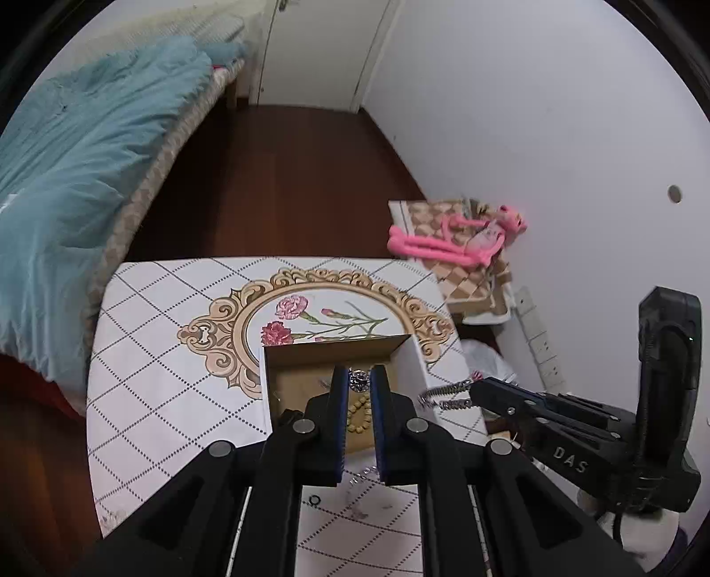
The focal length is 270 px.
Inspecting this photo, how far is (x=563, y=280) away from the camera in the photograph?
25.41 inches

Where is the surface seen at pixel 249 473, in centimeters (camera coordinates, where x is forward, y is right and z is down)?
(5.9, -2.9, 4.6)

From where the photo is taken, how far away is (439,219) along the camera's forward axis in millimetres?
940

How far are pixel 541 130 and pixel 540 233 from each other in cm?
35.6

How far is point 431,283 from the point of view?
0.47 meters

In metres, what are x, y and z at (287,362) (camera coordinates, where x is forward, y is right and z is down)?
(0.310, -0.082, 0.072)

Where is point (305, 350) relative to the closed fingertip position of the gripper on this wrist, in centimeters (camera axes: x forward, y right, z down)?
(16.2, -5.6, 1.9)

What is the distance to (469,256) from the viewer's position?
2.836 feet

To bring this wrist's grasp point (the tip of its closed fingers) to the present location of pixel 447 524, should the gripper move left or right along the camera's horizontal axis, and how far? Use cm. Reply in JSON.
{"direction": "right", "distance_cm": 1.8}

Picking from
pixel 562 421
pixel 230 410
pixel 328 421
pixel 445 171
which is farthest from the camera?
pixel 445 171

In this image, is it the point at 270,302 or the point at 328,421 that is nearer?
the point at 328,421

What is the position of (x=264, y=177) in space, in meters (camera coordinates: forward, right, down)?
(1.182, -0.452, -0.609)

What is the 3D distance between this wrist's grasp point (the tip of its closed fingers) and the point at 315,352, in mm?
178

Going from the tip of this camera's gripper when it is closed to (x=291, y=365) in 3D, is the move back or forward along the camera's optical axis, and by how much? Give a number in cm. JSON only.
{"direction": "forward", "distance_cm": 19.2}

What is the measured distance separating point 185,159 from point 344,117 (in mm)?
1319

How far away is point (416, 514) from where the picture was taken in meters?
0.26

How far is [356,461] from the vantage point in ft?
0.94

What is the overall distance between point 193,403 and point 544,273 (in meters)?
0.93

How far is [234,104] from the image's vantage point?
60.08 inches

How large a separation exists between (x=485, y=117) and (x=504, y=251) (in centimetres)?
55.8

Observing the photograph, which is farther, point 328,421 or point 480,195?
point 480,195

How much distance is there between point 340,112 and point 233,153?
3.799 ft

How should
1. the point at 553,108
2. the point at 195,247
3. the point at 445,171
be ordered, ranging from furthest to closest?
the point at 445,171
the point at 195,247
the point at 553,108

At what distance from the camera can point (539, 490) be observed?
0.04m

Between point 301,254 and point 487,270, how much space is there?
685mm

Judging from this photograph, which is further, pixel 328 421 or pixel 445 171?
pixel 445 171

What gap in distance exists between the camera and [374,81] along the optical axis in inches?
65.28
